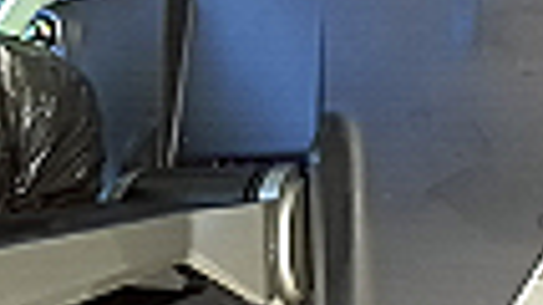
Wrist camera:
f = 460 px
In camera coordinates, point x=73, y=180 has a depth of 0.371 meters.
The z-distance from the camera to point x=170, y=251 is 0.259 meters.
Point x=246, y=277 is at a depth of 0.320 meters.
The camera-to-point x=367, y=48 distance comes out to 0.423 meters.
